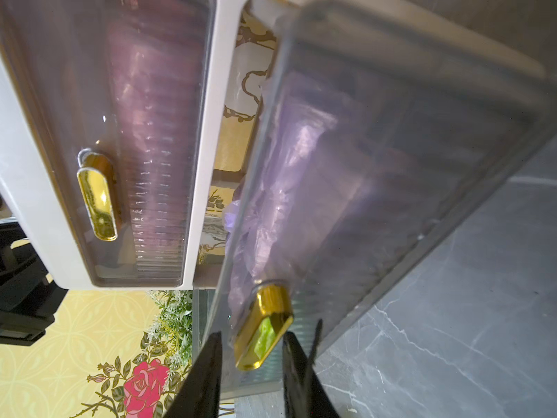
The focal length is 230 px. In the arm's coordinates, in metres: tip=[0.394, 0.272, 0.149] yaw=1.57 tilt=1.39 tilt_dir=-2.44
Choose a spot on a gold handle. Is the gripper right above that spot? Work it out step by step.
Gold handle: at (95, 171)
Spot straight below the gripper: (491, 338)
Offset right in the picture: about -0.004 m
Offset up in the picture: about 0.065 m
Picture right, in the arm's axes = (cos(yaw), sin(yaw)) = (cos(1.57), sin(1.57)) = (0.001, 1.000)
Picture up, in the arm's axes = (-sin(yaw), cos(yaw)) = (-1.000, 0.001)
Move = offset right * picture right + offset up * picture up = -0.004 * (0.001, 1.000) + 0.065 * (-1.000, 0.001) = (-0.065, -0.004) m
Target = tip + move = (0.394, 0.272) + (-0.065, -0.004) = (0.329, 0.268) m
Distance to move = sqrt((-0.065)^2 + (-0.004)^2) = 0.065 m
Lined up (within 0.02 m)? 0.065 >= 0.02, so no
